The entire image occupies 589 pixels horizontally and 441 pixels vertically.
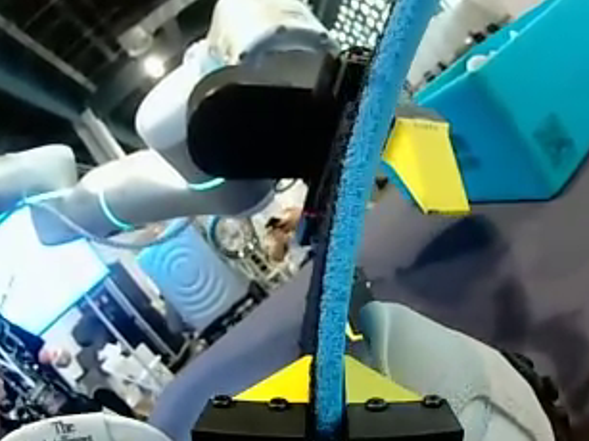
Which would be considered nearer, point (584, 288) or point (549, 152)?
point (584, 288)

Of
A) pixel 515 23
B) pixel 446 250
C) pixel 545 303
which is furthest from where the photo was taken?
pixel 515 23

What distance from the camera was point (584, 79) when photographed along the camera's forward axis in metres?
0.320

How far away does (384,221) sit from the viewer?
0.707m

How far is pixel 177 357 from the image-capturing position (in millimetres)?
4208

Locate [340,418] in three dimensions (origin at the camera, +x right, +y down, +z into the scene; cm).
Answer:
(1.0, 4.5, 8.4)

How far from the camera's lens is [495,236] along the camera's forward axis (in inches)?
13.89

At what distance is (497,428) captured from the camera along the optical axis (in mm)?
96

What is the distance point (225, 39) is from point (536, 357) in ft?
1.090

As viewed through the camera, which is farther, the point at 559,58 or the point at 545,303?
the point at 559,58

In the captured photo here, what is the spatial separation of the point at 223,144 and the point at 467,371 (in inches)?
7.07

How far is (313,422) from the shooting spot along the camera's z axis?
0.279 feet

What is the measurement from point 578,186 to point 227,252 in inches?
126.09

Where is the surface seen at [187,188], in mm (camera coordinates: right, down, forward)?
(-123, -36, 450)

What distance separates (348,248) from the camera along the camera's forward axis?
0.264 ft

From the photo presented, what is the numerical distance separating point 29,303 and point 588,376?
2.246 meters

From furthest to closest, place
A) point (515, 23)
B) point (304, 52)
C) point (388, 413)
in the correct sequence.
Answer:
point (515, 23), point (304, 52), point (388, 413)

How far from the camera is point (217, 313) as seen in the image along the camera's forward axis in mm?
3319

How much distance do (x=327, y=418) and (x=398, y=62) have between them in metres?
0.077

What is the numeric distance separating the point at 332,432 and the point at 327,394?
10mm

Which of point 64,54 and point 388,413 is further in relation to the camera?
point 64,54

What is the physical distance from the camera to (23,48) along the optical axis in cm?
436.1

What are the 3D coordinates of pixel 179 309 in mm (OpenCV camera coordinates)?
(-986, 757, 3291)
